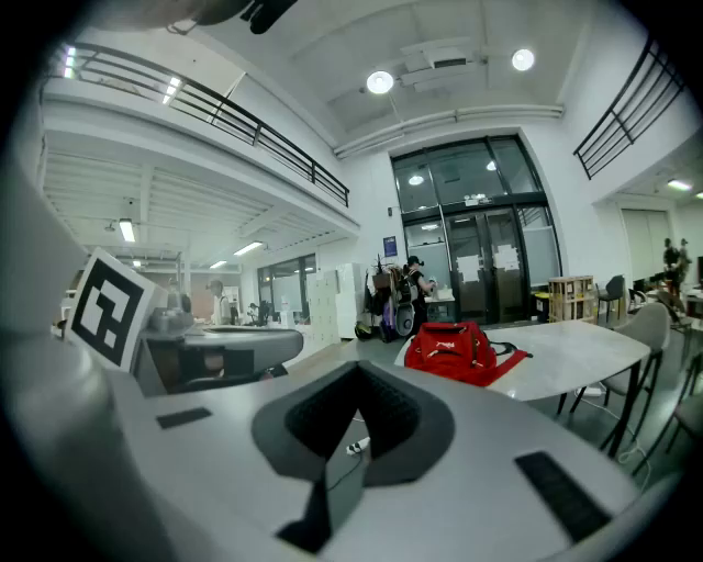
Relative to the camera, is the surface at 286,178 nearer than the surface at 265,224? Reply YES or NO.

YES

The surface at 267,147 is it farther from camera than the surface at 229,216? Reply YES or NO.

NO

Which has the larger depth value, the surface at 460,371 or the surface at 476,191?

the surface at 476,191

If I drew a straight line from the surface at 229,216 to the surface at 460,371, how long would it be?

3.69 m

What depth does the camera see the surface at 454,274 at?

3.24 m

